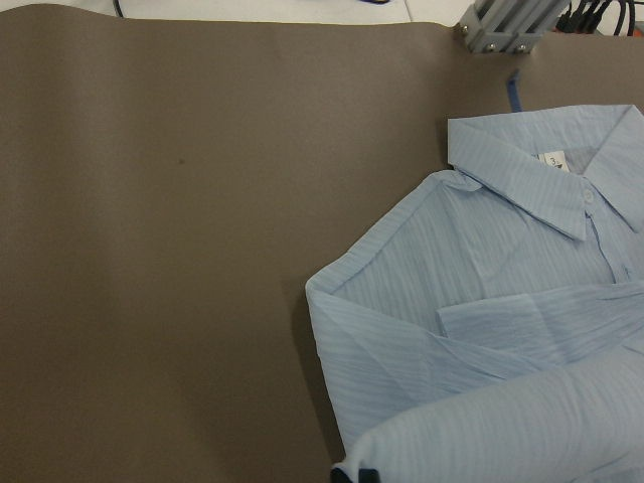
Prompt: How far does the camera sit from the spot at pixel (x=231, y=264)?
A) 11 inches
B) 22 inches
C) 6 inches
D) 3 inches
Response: A) 11 inches

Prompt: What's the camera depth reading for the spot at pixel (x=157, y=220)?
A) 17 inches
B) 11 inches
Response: B) 11 inches

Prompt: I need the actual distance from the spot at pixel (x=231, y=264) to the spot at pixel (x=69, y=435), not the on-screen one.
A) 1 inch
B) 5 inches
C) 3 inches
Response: B) 5 inches

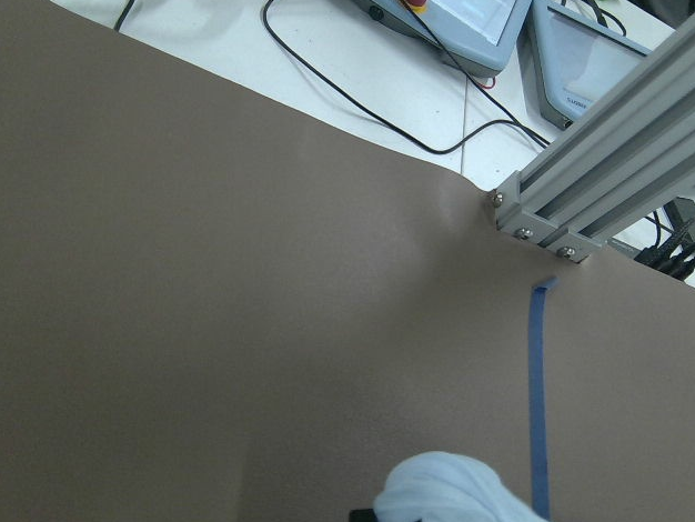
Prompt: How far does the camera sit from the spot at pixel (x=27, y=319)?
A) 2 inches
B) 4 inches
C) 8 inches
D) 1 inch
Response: C) 8 inches

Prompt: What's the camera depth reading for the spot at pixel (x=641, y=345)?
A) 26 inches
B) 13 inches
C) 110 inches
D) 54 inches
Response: B) 13 inches

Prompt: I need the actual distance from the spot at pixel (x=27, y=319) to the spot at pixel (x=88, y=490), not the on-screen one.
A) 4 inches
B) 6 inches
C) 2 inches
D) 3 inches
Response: D) 3 inches

